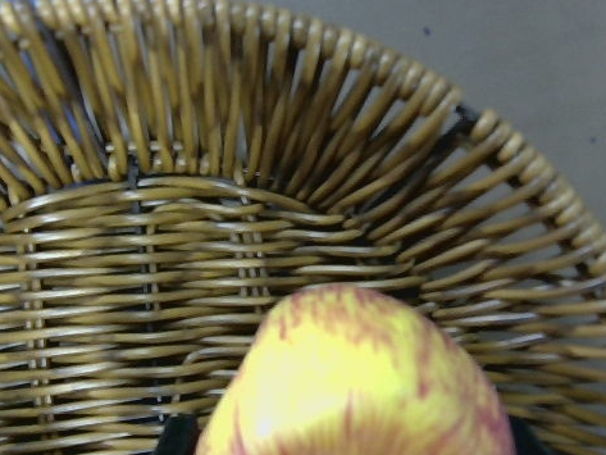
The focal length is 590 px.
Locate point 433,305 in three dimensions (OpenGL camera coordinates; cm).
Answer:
(3.6, -2.1, -16.2)

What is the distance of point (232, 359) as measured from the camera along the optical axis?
0.165 meters

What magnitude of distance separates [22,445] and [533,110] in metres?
0.170

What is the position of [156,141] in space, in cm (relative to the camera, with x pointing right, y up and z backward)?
(-3.7, 2.2, -15.2)

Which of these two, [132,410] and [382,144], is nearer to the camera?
[382,144]

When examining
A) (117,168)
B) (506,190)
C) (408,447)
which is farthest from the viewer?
(117,168)

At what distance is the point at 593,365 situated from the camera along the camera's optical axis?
144mm

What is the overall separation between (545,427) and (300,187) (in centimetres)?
9.0

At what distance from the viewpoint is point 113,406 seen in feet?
0.534

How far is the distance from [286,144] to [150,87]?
35 millimetres

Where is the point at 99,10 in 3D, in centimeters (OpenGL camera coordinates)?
(-4.1, 4.3, -12.0)

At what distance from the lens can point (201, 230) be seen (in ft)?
0.525

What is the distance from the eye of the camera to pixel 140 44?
0.127 meters

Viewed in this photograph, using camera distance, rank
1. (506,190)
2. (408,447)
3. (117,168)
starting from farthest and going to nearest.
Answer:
(117,168), (506,190), (408,447)

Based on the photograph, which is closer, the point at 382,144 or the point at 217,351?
the point at 382,144

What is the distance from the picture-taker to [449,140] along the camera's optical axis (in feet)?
0.430

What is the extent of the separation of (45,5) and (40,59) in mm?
12

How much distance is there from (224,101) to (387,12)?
0.056 metres

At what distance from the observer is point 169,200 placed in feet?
0.527

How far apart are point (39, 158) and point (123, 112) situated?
2.5 centimetres

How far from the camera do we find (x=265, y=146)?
0.149 m

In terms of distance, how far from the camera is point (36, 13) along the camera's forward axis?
0.391ft

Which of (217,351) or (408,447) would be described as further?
(217,351)
